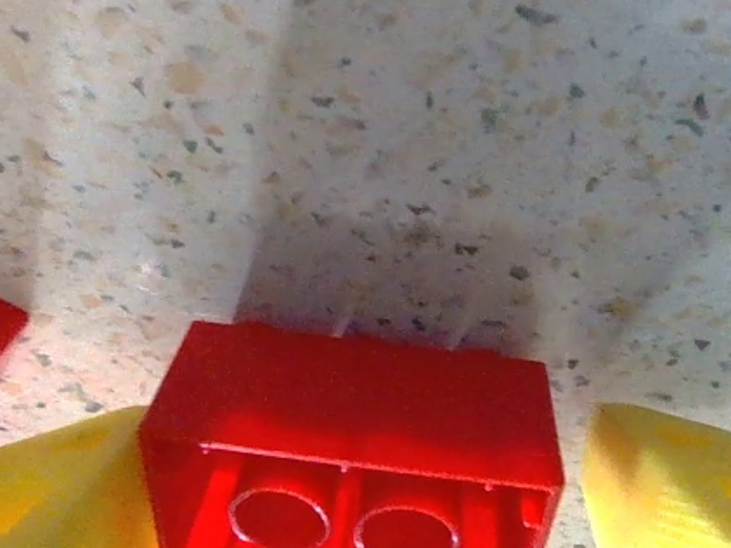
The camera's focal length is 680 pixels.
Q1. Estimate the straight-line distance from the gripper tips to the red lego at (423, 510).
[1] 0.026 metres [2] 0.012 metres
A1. 2

